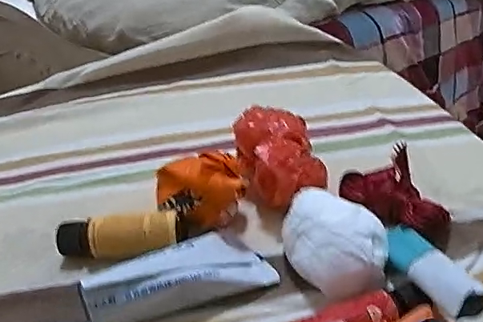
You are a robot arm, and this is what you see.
**Question:** If this image were rotated 180 degrees, on which side of the white wad would the silver tube be, left or right?
**Answer:** right

**Question:** Putting the yellow roll and the white wad in a lunchbox without changing their sideways order in the image, on which side does the yellow roll end up: left or right?
**Answer:** left

**Question:** Sweeping your gaze down the frame from its upper edge, which would you notice first, the silver tube or the yellow roll?
**Answer:** the yellow roll

**Question:** Would a gripper entering from the right border of the photo reach the yellow roll sooner than one entering from the left border?
**Answer:** no

